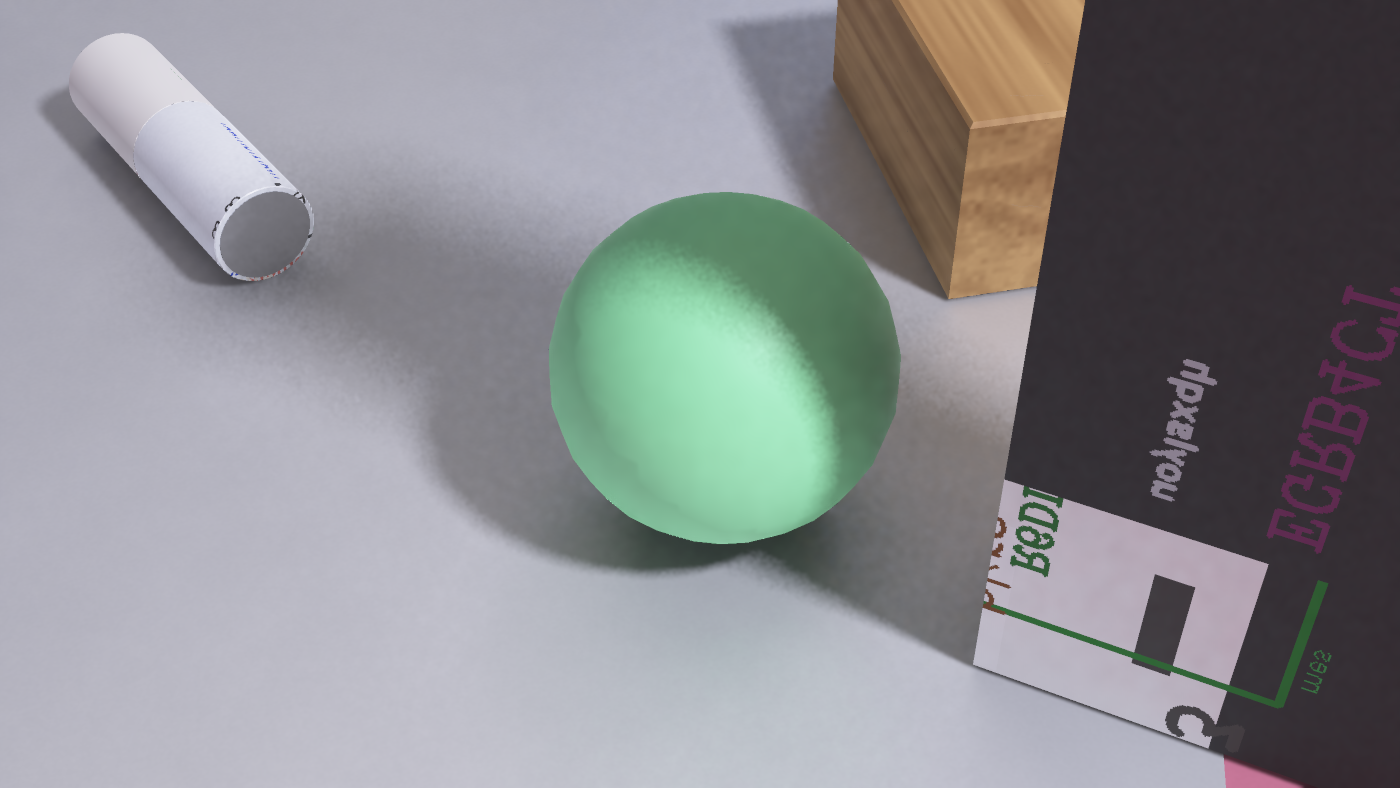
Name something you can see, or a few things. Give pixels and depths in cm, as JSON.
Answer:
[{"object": "ball", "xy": [724, 367], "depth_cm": 25.8}]

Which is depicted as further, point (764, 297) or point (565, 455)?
point (565, 455)

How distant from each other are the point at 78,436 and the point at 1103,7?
202mm

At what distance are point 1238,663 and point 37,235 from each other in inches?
9.71

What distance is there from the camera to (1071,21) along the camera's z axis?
13.45 inches

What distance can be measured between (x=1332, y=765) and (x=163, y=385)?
21.0 cm

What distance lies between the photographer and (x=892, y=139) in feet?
1.189

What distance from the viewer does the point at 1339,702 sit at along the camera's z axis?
0.247 metres

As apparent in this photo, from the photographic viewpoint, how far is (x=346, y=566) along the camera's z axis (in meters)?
0.292

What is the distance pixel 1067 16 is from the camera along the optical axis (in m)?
0.343

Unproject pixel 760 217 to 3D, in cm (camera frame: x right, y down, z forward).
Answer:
(0.9, -2.7, 27.0)

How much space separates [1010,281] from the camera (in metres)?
0.343

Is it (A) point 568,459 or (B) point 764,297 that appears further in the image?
(A) point 568,459

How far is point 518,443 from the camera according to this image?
0.314 m

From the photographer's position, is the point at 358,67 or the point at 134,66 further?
the point at 358,67

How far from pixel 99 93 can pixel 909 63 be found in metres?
0.166

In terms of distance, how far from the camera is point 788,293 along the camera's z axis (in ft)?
0.858

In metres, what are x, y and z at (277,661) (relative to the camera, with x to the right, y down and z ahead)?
(-0.066, 0.042, 0.278)
